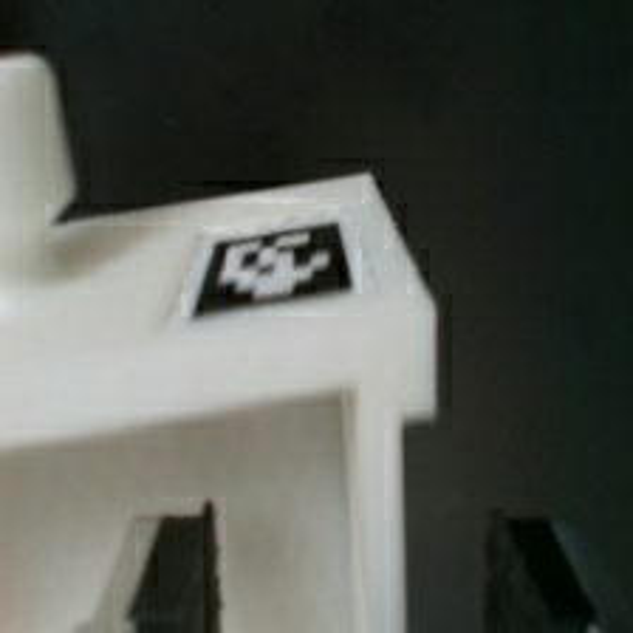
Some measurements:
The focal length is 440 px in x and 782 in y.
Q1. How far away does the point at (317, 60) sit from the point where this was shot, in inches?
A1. 5.1 in

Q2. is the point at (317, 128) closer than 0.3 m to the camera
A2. yes

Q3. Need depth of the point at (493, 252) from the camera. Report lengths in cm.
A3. 14.6 cm

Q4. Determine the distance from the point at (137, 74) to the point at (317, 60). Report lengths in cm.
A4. 5.2 cm

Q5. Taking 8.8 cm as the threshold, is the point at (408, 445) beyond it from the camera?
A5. yes

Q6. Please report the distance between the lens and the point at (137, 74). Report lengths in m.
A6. 0.128 m

